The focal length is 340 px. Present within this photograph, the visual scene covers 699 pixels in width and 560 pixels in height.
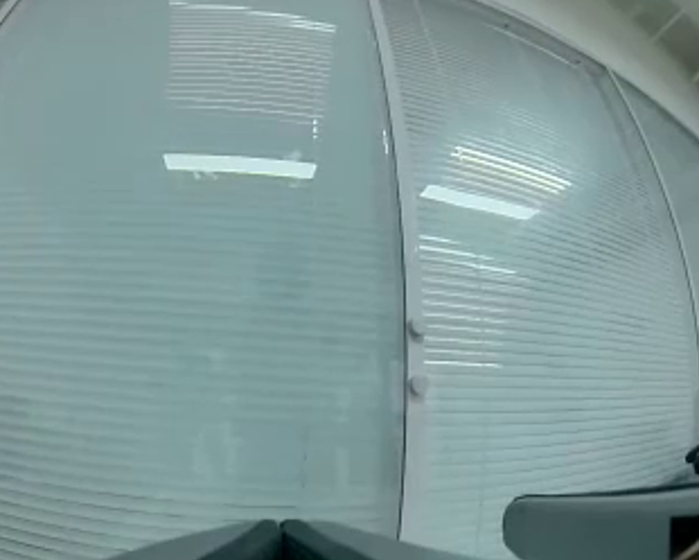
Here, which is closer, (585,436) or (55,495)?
(55,495)

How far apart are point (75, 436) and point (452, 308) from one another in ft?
2.185

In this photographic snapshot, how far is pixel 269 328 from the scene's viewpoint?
51.0 centimetres

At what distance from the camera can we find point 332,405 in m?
0.499

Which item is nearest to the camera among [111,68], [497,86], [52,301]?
[52,301]

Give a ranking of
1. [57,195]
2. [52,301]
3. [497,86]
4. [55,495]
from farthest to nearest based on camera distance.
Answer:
[497,86] → [57,195] → [52,301] → [55,495]

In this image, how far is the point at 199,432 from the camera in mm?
426

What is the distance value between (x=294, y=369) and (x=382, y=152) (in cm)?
45.3

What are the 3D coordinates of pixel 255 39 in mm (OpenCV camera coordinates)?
(-189, -569, 720)

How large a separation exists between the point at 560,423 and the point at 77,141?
1.115 meters

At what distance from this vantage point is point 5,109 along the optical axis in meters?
0.506

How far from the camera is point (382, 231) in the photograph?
626 mm

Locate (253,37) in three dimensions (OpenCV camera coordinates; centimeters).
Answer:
(-19.5, -57.8, 72.2)

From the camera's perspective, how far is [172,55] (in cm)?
64.9

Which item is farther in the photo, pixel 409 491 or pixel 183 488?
pixel 409 491

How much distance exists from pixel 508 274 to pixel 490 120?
1.357 feet

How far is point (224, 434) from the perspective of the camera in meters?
0.436

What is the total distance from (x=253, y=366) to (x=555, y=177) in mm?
883

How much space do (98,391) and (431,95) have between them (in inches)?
36.16

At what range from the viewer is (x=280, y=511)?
42.1cm

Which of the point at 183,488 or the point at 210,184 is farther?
the point at 210,184

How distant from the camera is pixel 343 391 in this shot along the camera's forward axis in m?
0.512

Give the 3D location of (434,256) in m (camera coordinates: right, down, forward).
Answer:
(0.155, -0.045, 0.643)
